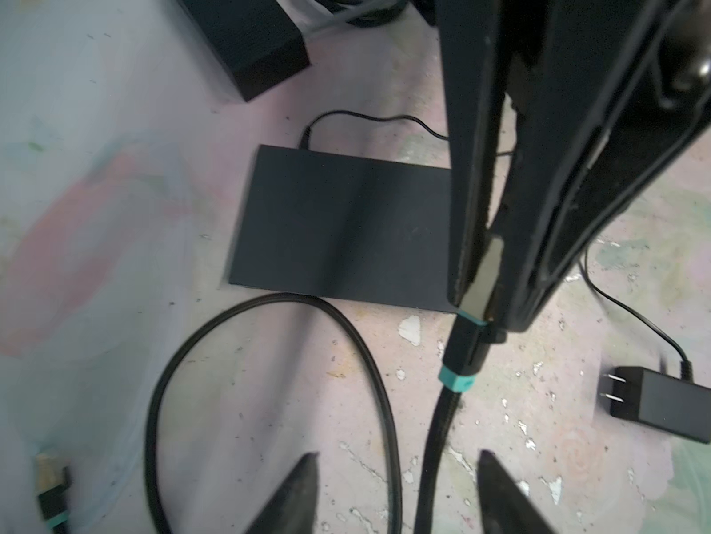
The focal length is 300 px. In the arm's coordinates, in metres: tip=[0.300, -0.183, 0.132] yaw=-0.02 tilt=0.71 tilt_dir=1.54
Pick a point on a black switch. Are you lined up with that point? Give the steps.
Black switch: at (339, 221)
Spot straight below the gripper: (388, 412)
Error right in the image ≈ -0.036 m
Error up in the image ≈ 0.123 m
Image right, in the arm's axes = (cos(yaw), sin(yaw)) = (cos(-0.02), sin(-0.02)) = (1.000, -0.020)
Image up, in the arm's axes = (-sin(yaw), cos(yaw)) = (0.020, 1.000)
Move = error right × image right + error up × image up = -0.036 × (1.000, -0.020) + 0.123 × (0.020, 1.000) = (-0.034, 0.124) m
Target = tip + move = (0.300, -0.183) + (-0.034, 0.124) = (0.266, -0.059) m
Length of the move = √((-0.034)² + 0.124²) = 0.129 m
Lined up (within 0.02 m)? 0.129 ≥ 0.02, so no
